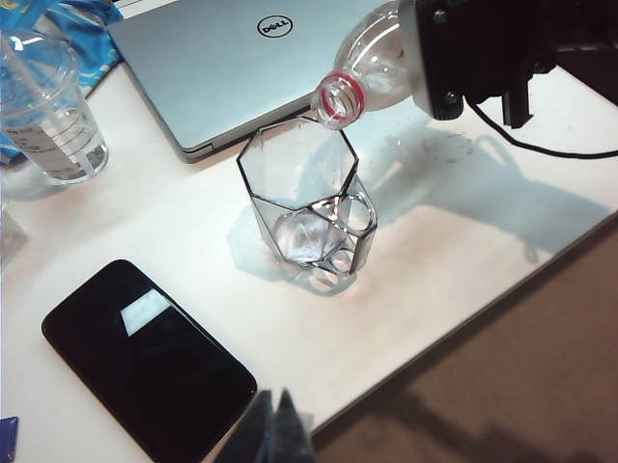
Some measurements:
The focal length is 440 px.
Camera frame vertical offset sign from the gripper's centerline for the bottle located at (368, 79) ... up
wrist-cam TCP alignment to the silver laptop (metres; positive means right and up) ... (-0.093, +0.007)
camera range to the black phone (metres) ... 0.313
